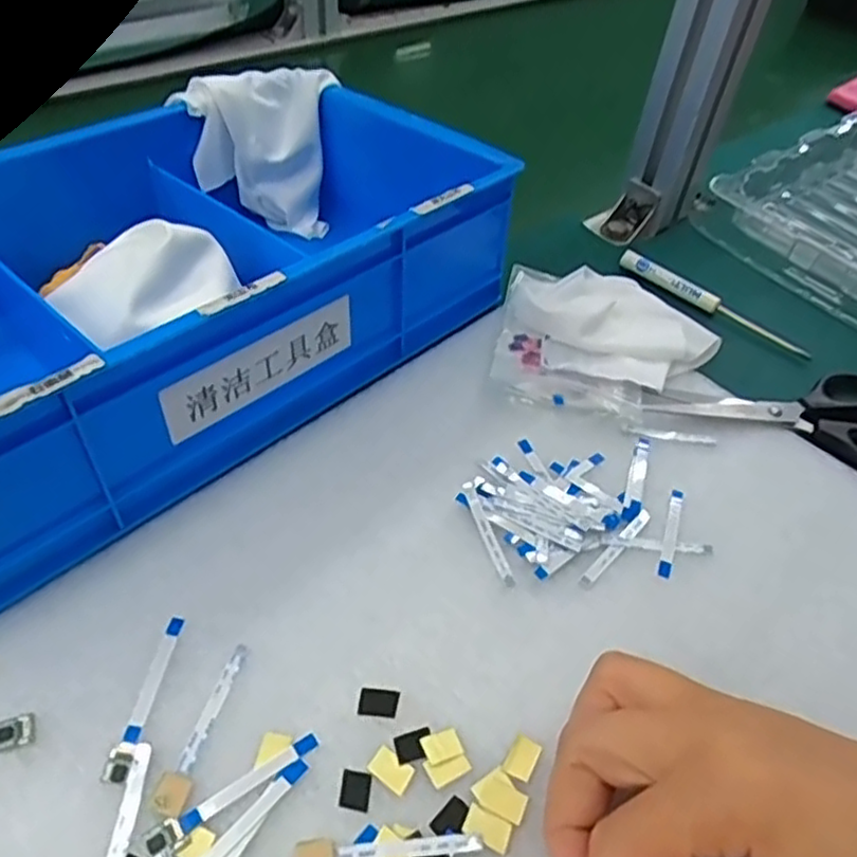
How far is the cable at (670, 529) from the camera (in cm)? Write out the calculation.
Endpoints: (678, 490), (663, 578)
Physical size ≈ 4.0 cm
Size in the image = √((678 - 663)² + (578 - 490)²) = 89 px
Focal length ≈ 720 px
Depth = focal length · physical size / size in the image = 720 · 4.0 / 89 = 32.4 cm
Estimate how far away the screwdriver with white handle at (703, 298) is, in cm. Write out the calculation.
Endpoints: (621, 255), (811, 357)
Physical size ≈ 13.8 cm
Size in the image = √((811 - 621)² + (357 - 255)²) = 216 px
Depth = focal length · physical size / size in the image = 720 · 13.8 / 216 = 46.0 cm
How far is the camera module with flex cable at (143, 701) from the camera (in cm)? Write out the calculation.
Endpoints: (174, 616), (111, 782)
Physical size ≈ 6.4 cm
Size in the image = √((174 - 111)² + (782 - 616)²) = 178 px
Depth = focal length · physical size / size in the image = 720 · 6.4 / 178 = 25.9 cm
